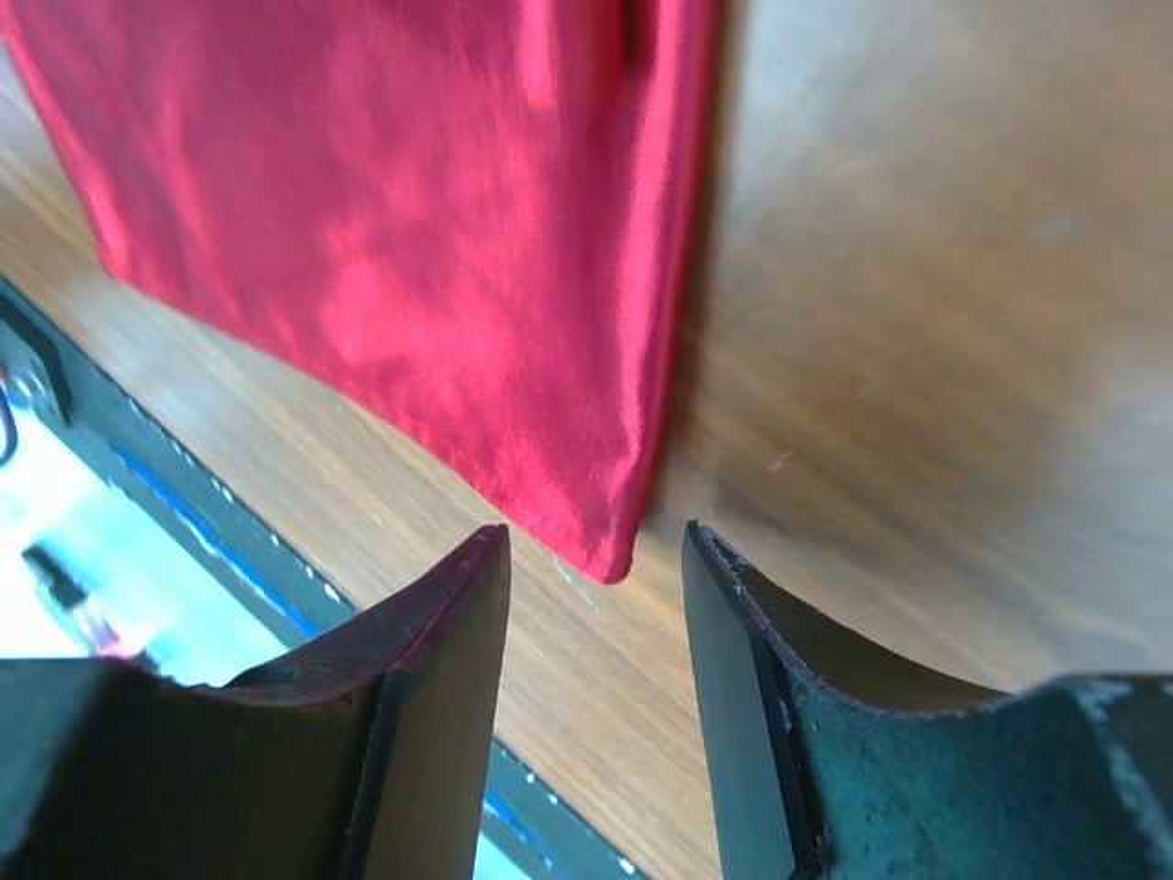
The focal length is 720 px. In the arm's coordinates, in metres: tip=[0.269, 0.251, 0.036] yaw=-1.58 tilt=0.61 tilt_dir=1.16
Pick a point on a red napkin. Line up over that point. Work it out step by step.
Red napkin: at (426, 200)
Spot straight below the gripper: (633, 495)
Error right in the picture ≈ -0.056 m
Error up in the picture ≈ 0.053 m
Picture right, in the arm's axes = (cos(yaw), sin(yaw)) = (cos(-1.58), sin(-1.58)) = (-0.009, -1.000)
Picture up, in the arm's axes = (-sin(yaw), cos(yaw)) = (1.000, -0.009)
Move = error right × picture right + error up × picture up = -0.056 × (-0.009, -1.000) + 0.053 × (1.000, -0.009) = (0.054, 0.056) m
New position = tip + move = (0.269, 0.251) + (0.054, 0.056) = (0.323, 0.307) m
Distance to move = √(0.054² + 0.056²) = 0.078 m
Lined up before the move (within 0.02 m)? 0.078 ≥ 0.02, so no
